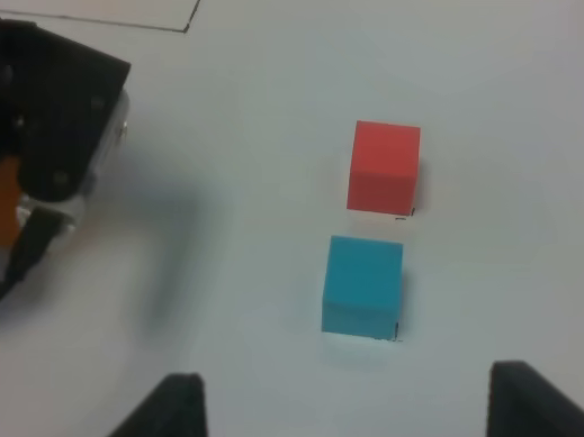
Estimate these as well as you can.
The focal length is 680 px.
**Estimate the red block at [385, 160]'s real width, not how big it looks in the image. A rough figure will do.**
Just about 4 centimeters.

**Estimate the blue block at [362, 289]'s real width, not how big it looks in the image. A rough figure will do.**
Just about 4 centimeters.

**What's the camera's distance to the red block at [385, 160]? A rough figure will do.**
Roughly 41 centimeters.

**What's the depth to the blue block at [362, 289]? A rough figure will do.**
The depth is 37 centimeters.

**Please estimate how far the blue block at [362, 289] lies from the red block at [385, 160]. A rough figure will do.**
Straight line: 9 centimeters.

